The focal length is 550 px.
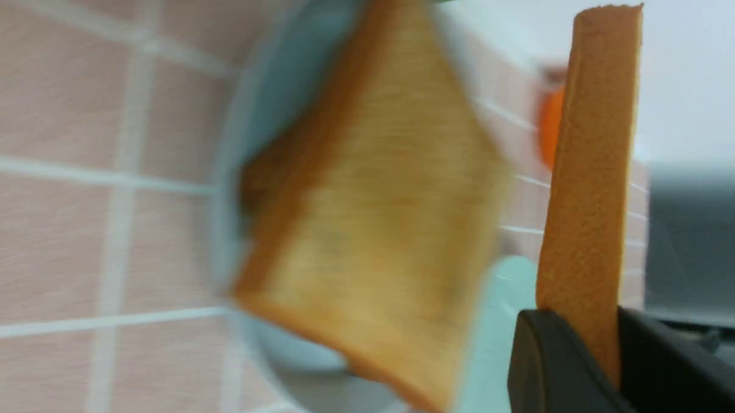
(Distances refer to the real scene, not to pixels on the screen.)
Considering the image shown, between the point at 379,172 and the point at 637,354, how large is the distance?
11.6cm

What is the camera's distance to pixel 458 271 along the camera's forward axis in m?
0.24

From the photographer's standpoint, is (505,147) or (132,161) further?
(505,147)

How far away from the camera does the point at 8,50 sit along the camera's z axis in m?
0.14

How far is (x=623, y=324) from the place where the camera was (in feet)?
0.35

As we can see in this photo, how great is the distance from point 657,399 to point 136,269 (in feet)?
0.47

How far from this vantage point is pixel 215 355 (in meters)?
0.20

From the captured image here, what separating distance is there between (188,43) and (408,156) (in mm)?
88

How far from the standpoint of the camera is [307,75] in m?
0.24

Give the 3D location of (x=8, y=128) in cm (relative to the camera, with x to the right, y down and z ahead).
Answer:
(-9.2, -2.0, 14.1)

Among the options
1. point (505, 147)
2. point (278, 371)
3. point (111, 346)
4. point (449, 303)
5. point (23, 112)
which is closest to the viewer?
point (23, 112)

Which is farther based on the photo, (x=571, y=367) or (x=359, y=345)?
(x=359, y=345)

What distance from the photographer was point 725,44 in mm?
400

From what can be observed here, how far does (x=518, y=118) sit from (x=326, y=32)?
23.0cm

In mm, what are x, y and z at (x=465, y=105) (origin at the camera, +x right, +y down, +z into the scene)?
(45, -46, 252)

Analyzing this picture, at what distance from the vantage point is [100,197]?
0.16 m

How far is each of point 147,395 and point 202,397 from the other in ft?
0.07

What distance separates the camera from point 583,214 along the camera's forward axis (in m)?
0.12

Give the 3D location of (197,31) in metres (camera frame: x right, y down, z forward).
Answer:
(-0.057, -0.059, 0.187)

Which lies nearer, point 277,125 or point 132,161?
point 132,161

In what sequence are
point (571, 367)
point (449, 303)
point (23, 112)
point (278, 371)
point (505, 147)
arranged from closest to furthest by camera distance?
point (571, 367)
point (23, 112)
point (278, 371)
point (449, 303)
point (505, 147)

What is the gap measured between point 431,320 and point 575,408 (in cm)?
14.3

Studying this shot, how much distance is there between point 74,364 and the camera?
156 millimetres
